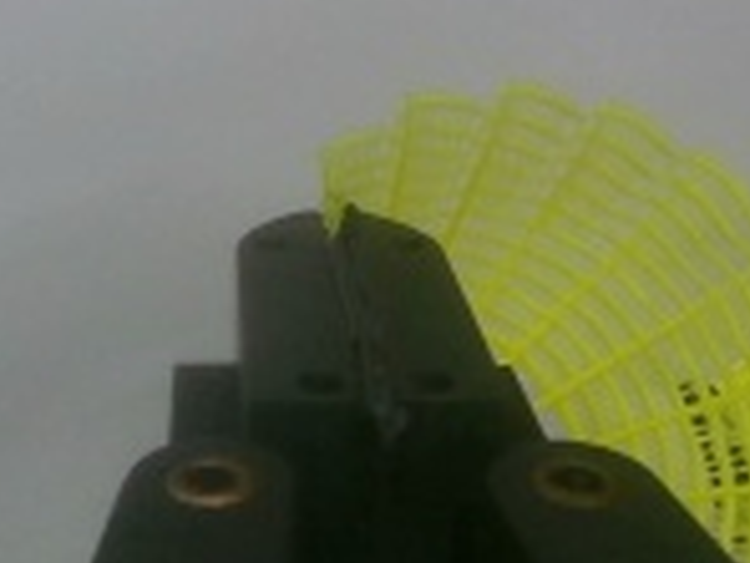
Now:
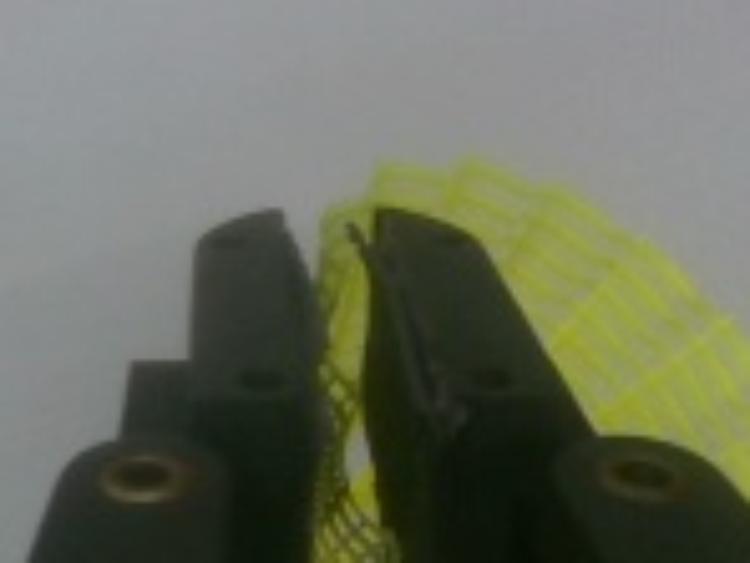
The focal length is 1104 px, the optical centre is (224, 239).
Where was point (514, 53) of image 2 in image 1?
out of view
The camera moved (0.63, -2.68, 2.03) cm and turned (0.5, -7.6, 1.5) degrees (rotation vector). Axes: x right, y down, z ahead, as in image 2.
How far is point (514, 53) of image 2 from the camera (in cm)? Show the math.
Match in image 1: out of view, so can't triangulate
Estimated depth ~ 23.0 cm
